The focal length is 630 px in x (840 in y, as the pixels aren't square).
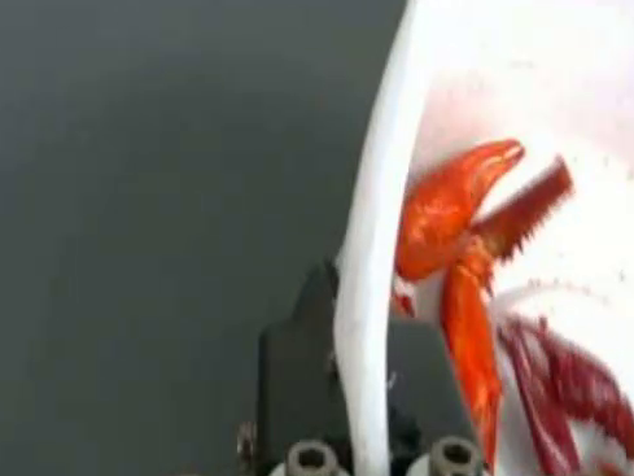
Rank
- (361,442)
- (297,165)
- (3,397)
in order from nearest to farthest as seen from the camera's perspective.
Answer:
(361,442) < (3,397) < (297,165)

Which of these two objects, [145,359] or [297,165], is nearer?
[145,359]

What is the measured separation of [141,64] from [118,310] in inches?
3.40

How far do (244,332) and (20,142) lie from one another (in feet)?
0.333

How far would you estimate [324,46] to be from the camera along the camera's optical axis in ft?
1.022

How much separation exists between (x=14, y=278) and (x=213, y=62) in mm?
113

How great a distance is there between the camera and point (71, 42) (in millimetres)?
262

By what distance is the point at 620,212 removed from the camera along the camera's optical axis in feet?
0.774

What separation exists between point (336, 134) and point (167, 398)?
12.3 centimetres

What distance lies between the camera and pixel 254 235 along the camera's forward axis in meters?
0.259

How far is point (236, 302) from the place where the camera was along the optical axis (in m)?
0.245

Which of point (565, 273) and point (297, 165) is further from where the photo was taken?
point (297, 165)

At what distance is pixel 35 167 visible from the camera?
0.775 feet

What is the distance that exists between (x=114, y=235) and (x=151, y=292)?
2.2 cm

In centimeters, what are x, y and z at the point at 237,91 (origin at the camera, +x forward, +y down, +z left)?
(28.3, -4.8, 3.5)

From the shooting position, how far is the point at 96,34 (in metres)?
0.267

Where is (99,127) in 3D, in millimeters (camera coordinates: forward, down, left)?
(252, -33, 87)

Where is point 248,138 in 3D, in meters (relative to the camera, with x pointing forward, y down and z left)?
(0.275, -0.032, 0.030)

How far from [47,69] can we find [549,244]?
0.199m

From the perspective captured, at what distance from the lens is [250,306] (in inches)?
9.69

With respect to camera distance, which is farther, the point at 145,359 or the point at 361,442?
the point at 145,359

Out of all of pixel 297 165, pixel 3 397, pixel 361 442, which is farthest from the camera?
pixel 297 165

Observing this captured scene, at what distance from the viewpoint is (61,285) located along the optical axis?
0.731 feet
